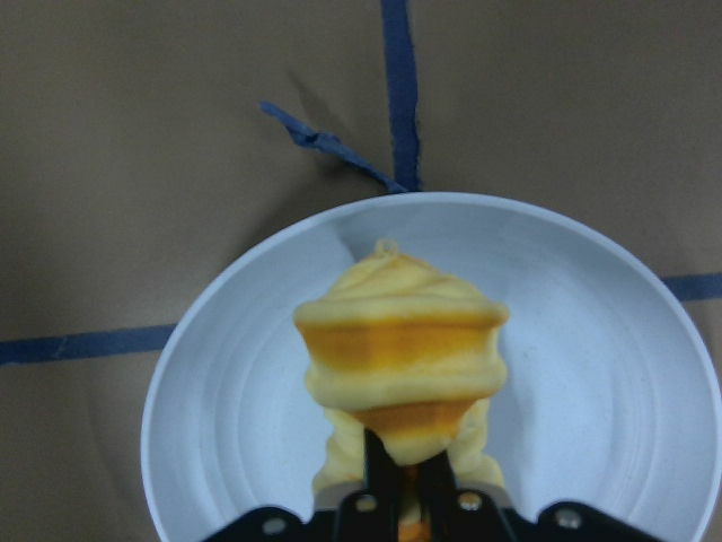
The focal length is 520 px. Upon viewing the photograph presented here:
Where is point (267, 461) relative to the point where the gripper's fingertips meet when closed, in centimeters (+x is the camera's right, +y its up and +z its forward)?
(-5.1, -1.7, 4.8)

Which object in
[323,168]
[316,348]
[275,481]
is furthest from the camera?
[275,481]

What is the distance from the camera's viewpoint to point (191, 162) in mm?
182

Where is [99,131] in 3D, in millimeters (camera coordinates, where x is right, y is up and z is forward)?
(-93, 47, 180)

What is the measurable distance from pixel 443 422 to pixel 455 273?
2.74 inches

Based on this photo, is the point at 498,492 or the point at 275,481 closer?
the point at 498,492

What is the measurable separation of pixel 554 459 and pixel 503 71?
14.8cm

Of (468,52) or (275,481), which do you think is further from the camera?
(275,481)

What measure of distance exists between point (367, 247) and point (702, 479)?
5.65 inches

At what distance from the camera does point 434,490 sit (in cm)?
12.1

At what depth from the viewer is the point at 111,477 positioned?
21.7 cm

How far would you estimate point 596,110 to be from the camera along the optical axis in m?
0.17

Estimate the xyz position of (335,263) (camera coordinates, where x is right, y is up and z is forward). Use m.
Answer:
(-0.011, 0.001, 0.179)

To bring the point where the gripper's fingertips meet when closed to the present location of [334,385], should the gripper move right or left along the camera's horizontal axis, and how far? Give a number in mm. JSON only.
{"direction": "left", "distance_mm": 19}

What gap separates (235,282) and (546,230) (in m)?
0.10

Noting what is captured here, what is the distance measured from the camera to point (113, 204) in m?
0.19

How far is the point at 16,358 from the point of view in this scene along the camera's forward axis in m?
0.20

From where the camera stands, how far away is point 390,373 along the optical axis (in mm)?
127

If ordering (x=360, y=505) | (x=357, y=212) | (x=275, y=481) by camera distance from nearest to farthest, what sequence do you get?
(x=360, y=505)
(x=357, y=212)
(x=275, y=481)

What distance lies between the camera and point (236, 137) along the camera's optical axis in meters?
0.18

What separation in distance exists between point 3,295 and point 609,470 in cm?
24.2

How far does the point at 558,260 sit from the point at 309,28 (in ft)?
0.37

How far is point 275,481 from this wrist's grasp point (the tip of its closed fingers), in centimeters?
7.5

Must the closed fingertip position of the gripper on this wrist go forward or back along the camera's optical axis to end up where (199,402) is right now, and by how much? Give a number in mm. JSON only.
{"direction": "forward", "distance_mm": 31}

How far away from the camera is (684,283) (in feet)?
0.62

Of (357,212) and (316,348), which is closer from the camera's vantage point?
(316,348)

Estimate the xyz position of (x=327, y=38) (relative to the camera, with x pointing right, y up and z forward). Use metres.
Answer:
(-0.013, 0.075, 0.170)
